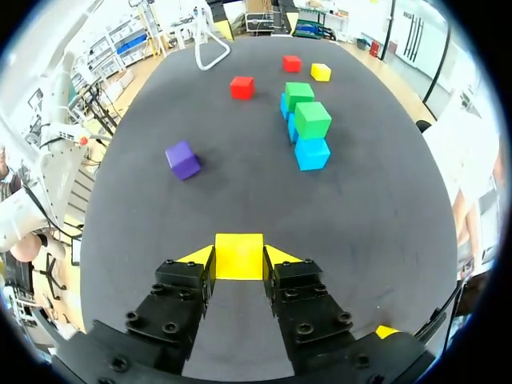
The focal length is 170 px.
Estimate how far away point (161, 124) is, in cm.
25.1
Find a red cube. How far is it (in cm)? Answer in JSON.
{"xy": [242, 86], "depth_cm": 23.2}
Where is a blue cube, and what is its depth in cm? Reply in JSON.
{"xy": [312, 151], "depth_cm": 16.5}
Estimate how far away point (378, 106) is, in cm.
23.8
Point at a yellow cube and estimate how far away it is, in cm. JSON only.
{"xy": [321, 72], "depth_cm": 25.6}
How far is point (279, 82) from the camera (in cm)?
27.7
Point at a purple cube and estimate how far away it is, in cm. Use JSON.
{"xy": [184, 163], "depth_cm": 17.8}
